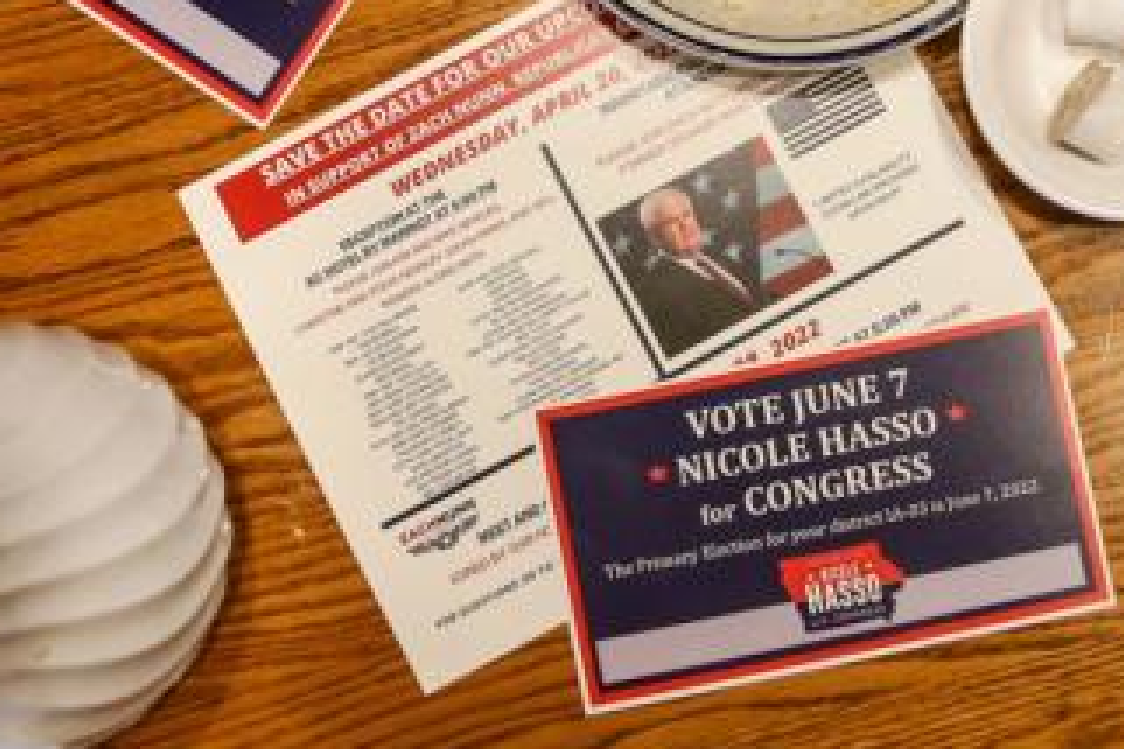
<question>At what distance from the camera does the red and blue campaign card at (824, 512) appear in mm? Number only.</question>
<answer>778</answer>
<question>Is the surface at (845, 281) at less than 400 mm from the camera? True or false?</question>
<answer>False</answer>
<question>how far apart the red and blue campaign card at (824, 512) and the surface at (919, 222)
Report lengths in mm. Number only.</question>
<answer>116</answer>
